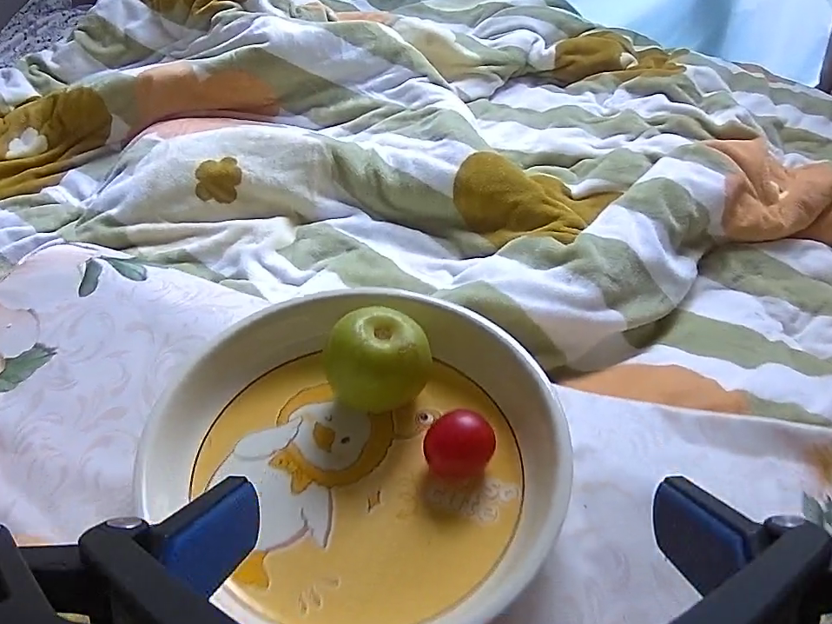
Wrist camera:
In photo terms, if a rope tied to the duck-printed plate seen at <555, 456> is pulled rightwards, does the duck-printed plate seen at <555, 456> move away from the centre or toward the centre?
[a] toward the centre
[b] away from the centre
[b]
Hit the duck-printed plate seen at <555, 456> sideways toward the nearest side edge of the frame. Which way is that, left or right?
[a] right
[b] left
[a]
